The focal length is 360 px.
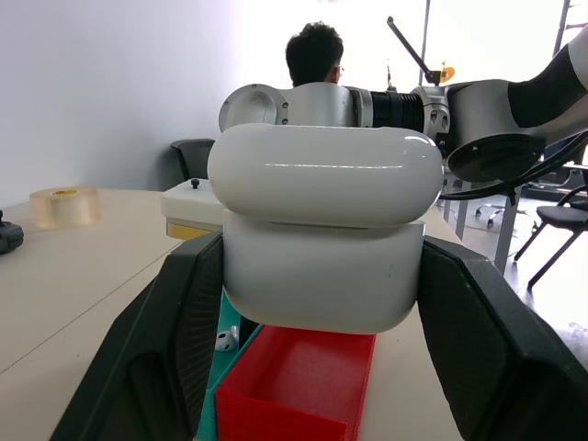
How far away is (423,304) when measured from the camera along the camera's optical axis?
91 mm

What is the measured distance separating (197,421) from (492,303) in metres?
0.061

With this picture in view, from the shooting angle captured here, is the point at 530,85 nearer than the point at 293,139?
No

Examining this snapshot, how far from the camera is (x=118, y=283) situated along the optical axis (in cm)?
45.7

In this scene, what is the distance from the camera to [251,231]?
9.1cm

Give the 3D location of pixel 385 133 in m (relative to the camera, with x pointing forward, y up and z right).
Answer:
(0.085, 0.021, 0.022)

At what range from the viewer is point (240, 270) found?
0.092 meters

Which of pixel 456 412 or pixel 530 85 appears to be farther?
pixel 530 85

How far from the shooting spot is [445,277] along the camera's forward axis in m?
0.080

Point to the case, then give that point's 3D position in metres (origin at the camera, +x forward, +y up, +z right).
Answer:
(322,231), at (0.088, -0.002, 0.007)

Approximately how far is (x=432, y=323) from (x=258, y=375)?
0.222 meters

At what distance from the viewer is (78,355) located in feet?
1.076

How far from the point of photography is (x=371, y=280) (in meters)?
0.087

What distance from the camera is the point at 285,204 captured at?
3.27 inches

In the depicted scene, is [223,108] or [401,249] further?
[223,108]

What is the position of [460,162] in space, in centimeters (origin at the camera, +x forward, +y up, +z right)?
(31.0, 5.3, 14.6)

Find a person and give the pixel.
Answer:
(314, 55)
